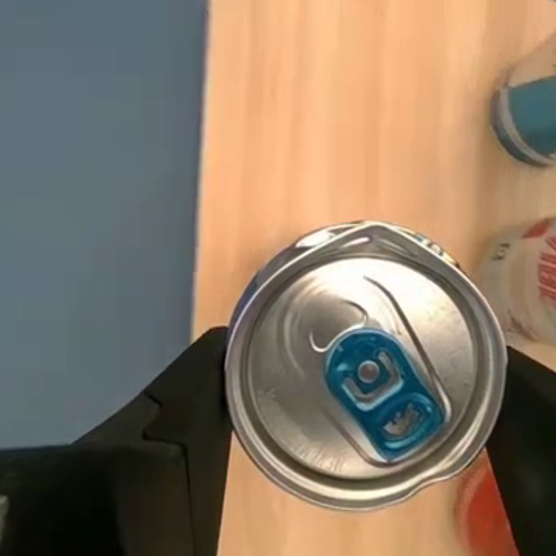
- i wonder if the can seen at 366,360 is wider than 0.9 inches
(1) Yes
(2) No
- 1
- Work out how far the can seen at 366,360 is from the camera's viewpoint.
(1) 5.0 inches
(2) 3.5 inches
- 2
